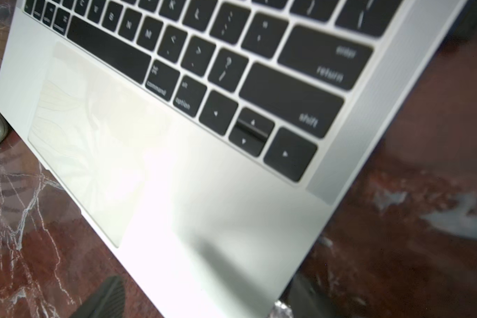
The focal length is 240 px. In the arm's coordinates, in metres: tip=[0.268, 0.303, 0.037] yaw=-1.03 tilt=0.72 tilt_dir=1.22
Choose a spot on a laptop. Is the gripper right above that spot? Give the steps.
Laptop: pixel (208, 77)
Where the gripper would land: (227, 270)
Offset right in the image ≈ -0.008 m
Offset up in the image ≈ 0.086 m
Image right, in the arm's axes = (cos(yaw), sin(yaw)) = (cos(-1.03), sin(-1.03)) = (0.515, -0.857)
Image up, in the arm's axes = (-sin(yaw), cos(yaw)) = (0.857, 0.515)
Move = offset right * image right + offset up * image up = -0.008 * (0.515, -0.857) + 0.086 * (0.857, 0.515) = (0.070, 0.051) m
Target = tip + move = (0.268, 0.303) + (0.070, 0.051) = (0.338, 0.354) m
Length of the move = sqrt(0.070^2 + 0.051^2) = 0.087 m
Lined up (within 0.02 m)? 0.087 >= 0.02, so no
